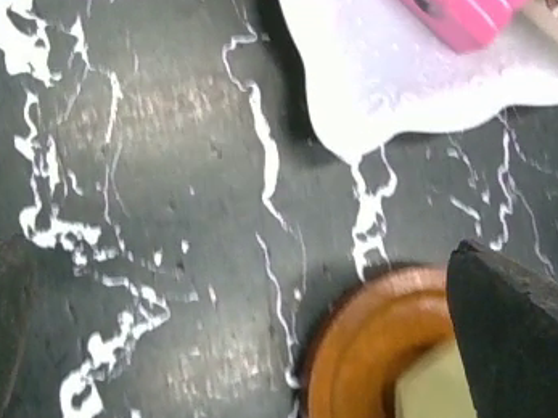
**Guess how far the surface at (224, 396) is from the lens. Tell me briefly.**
293 mm.

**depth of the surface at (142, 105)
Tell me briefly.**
Maybe 281 mm.

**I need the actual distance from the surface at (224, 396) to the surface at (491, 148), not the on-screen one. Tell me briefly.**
Just about 166 mm.

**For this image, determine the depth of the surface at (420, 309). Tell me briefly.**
The depth is 308 mm.

